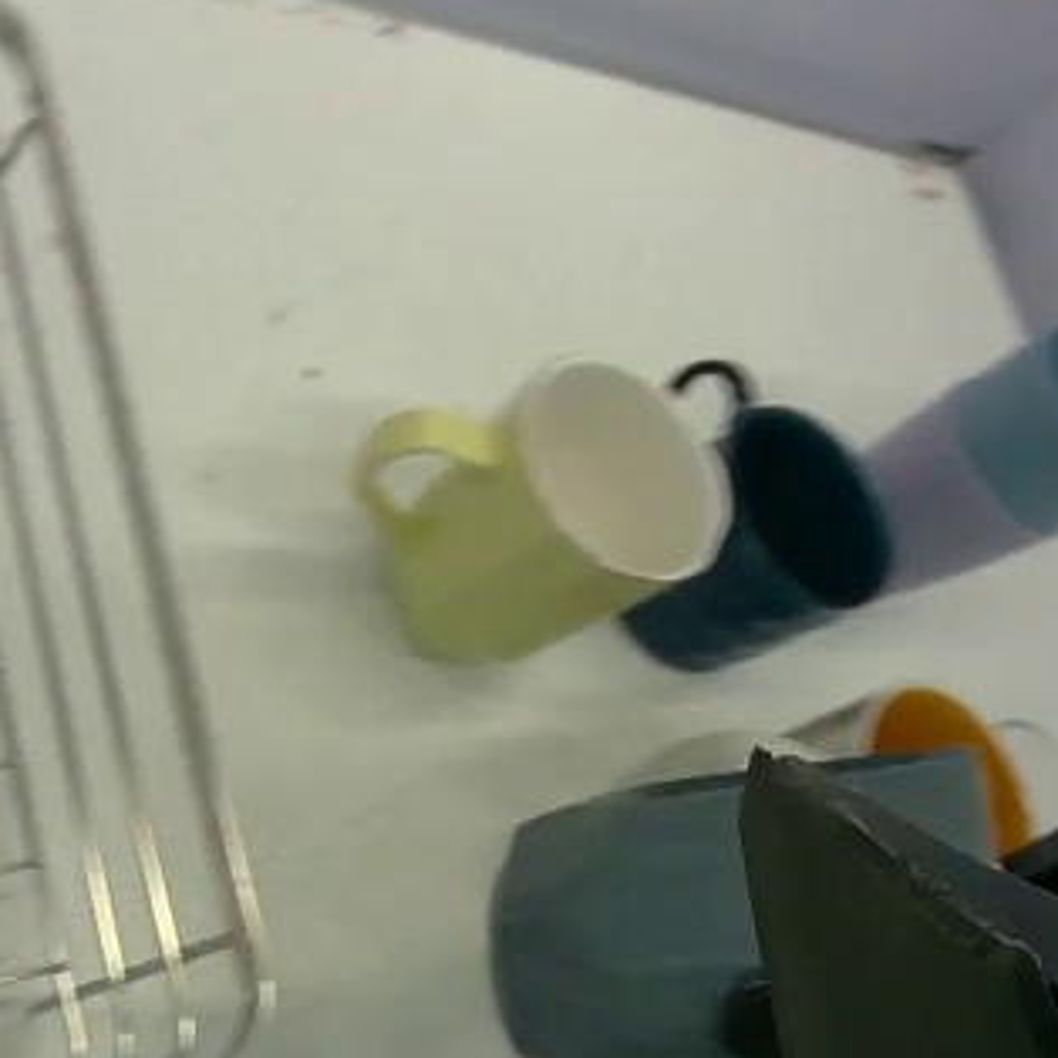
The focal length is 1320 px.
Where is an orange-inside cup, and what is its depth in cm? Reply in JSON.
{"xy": [921, 722], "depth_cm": 46.2}
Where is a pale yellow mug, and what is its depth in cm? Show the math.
Pixel: (503, 571)
Edge pixels: (392, 559), (706, 445)
Size in pixels = √((706 − 392)² + (559 − 445)²) = 334 px
Actual size ≈ 11.6 cm
Depth = focal length × actual size ÷ size in pixels = 1320 × 11.6 ÷ 334 = 45.8 cm
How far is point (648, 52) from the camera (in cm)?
74.6
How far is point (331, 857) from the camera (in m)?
0.45
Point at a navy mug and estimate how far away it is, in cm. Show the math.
Pixel: (810, 547)
Edge pixels: (745, 656), (792, 412)
Size in pixels = √((792 − 745)² + (656 − 412)²) = 248 px
Actual size ≈ 10.3 cm
Depth = focal length × actual size ÷ size in pixels = 1320 × 10.3 ÷ 248 = 54.8 cm
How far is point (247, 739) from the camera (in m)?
0.45
